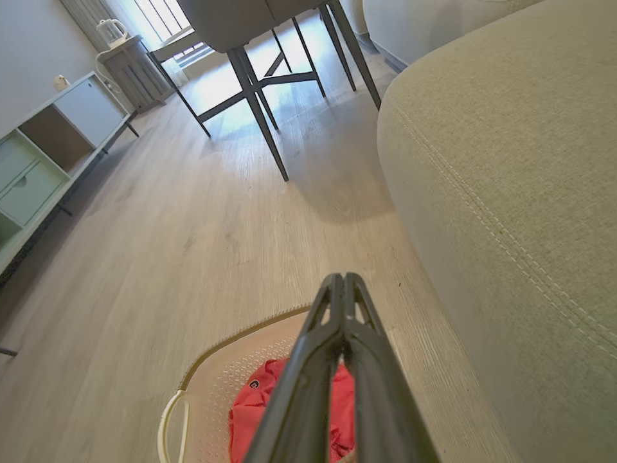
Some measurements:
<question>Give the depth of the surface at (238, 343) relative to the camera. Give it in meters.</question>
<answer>about 0.494 m</answer>
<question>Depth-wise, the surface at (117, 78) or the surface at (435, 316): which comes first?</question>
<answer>the surface at (435, 316)</answer>
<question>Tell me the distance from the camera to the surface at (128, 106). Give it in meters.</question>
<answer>about 2.885 m</answer>
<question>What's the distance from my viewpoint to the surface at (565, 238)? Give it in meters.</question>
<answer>about 0.172 m</answer>
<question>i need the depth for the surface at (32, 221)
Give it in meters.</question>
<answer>about 1.531 m</answer>
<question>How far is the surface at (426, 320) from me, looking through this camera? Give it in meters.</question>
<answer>about 0.530 m</answer>
